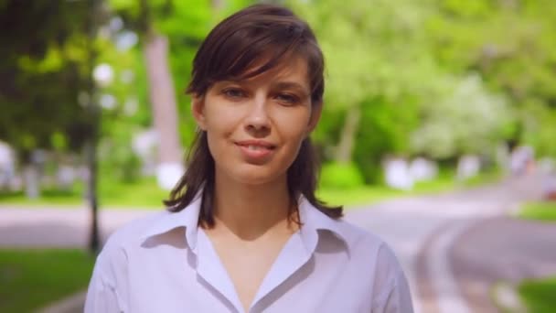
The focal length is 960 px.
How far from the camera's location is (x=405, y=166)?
144ft

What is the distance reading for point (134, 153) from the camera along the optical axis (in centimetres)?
4028

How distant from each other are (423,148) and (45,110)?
36.5 meters

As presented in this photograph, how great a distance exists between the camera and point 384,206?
2866 cm

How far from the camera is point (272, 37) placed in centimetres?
192

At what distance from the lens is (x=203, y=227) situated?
6.75 ft

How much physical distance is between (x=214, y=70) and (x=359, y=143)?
40.8 metres

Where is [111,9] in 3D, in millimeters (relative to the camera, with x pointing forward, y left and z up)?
(13523, 2352, 2068)

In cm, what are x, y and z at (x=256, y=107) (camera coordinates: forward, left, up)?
(193, 4, 10)

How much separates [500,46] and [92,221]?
39017 mm

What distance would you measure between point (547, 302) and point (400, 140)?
3148 cm

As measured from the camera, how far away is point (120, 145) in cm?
3875

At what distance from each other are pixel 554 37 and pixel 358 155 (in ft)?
42.3

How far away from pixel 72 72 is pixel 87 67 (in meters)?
1.11

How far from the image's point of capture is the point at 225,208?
6.84ft

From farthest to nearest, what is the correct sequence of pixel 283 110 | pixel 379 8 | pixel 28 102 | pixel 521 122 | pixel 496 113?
1. pixel 521 122
2. pixel 496 113
3. pixel 379 8
4. pixel 28 102
5. pixel 283 110

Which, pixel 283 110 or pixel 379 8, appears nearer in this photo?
pixel 283 110

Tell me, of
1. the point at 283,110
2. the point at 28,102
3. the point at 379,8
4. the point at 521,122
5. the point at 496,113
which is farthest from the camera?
the point at 521,122

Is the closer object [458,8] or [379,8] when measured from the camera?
[379,8]

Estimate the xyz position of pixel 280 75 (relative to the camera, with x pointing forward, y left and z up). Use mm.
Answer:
(1930, -5, 163)

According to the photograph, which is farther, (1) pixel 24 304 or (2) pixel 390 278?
(1) pixel 24 304

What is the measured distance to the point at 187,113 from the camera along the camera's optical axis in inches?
1512

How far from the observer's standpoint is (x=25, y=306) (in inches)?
388
